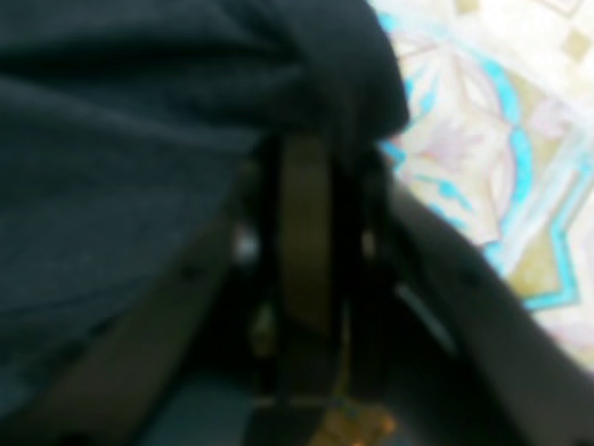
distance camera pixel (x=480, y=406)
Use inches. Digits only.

2.6

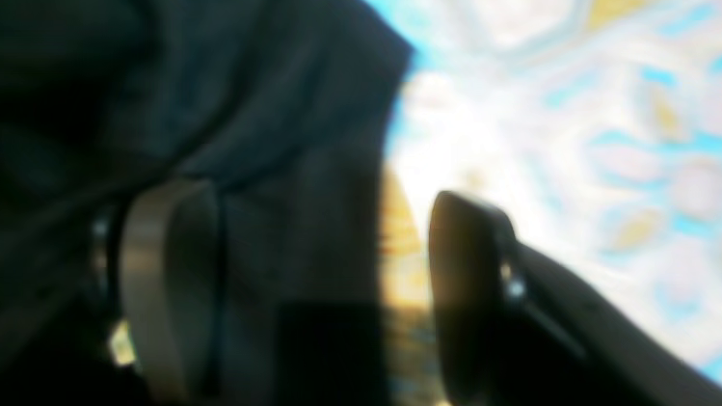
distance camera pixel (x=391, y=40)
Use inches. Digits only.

5.0

